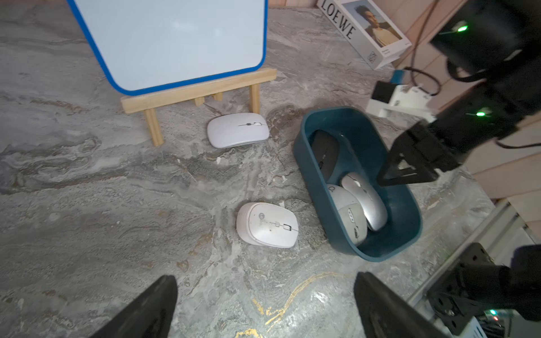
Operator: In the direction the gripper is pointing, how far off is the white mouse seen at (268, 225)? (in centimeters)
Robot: Around 14.9 cm forward.
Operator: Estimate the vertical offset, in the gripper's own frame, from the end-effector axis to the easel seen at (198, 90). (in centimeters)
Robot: The up/down move of the end effector in its own frame that lines it up with the easel seen at (198, 90) is 6.4 cm up.
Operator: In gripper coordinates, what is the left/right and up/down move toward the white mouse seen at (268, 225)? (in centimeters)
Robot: It's 0.4 cm right and 10.0 cm down in the gripper's frame.
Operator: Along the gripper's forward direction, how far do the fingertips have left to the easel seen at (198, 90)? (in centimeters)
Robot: 21.3 cm along the approach axis.
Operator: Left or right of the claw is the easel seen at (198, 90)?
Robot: For the easel seen at (198, 90), it's left.
